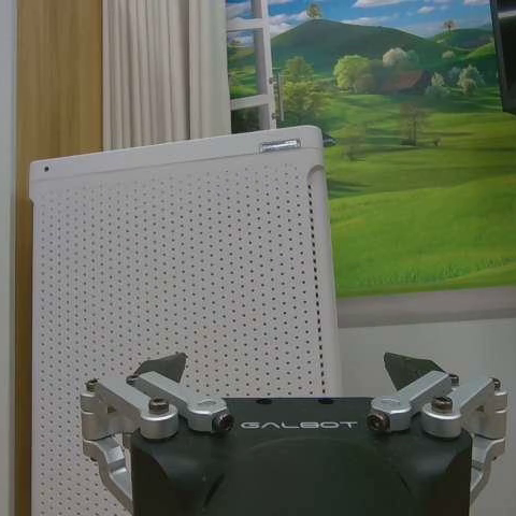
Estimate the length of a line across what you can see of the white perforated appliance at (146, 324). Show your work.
True size ~ 54.2 cm
Endpoints: (34, 332), (334, 313)
Apparent size = sqrt((334 - 34)**2 + (332 - 313)**2) = 301 px
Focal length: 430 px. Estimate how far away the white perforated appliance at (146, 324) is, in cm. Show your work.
Distance = focal length * true size / apparent size = 430 * 54.2 / 301 = 77.4 cm
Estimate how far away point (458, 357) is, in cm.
112.0
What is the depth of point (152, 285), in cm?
73.2
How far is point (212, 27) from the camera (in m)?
1.204
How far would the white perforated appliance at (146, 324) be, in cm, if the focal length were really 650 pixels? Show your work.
Distance = focal length * true size / apparent size = 650 * 54.2 / 301 = 117.0 cm
